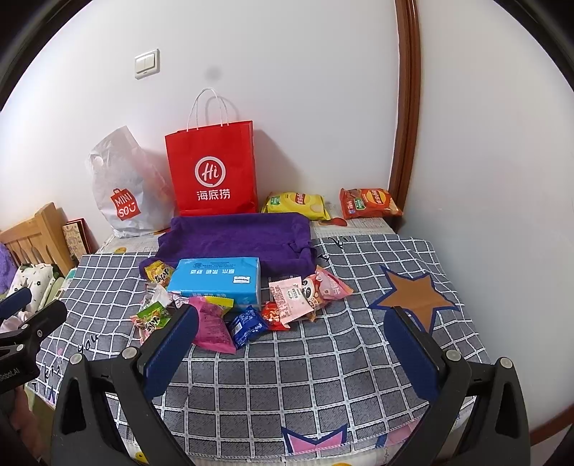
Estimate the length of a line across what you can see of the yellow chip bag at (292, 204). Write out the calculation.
Physical size ≈ 16.8 cm
Edge pixels: (265, 202), (325, 208)
Apparent size = √((325 - 265)² + (208 - 202)²) = 60 px
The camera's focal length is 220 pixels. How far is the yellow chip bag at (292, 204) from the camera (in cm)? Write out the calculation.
Depth = focal length × physical size / apparent size = 220 × 16.8 / 60 = 61.6 cm
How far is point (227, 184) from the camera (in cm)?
54.4
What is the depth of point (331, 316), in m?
0.349
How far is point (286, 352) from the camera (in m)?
0.287
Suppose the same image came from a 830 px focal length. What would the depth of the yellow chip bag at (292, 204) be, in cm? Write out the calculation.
Depth = focal length × physical size / apparent size = 830 × 16.8 / 60 = 232.4 cm
